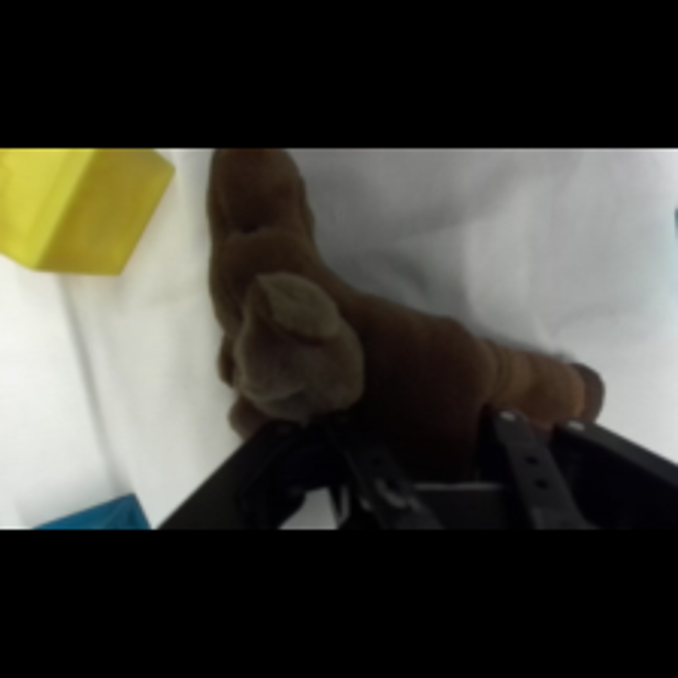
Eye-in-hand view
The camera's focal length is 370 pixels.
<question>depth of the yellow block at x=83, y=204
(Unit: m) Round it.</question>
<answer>0.12 m</answer>
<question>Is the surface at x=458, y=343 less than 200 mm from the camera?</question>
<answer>yes</answer>
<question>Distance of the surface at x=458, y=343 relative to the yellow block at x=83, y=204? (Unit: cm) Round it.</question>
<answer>14 cm</answer>
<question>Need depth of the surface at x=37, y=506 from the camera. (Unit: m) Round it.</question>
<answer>0.18 m</answer>
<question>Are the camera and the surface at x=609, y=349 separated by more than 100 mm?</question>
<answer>yes</answer>
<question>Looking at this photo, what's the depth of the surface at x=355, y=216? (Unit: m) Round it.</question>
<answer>0.17 m</answer>
